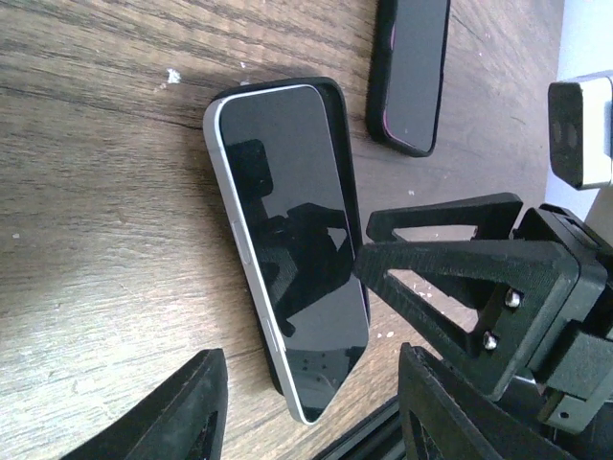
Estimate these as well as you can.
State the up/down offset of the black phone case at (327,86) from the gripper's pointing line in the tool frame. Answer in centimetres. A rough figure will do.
Up: 6 centimeters.
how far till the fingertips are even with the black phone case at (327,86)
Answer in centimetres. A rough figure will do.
Approximately 12 centimeters.
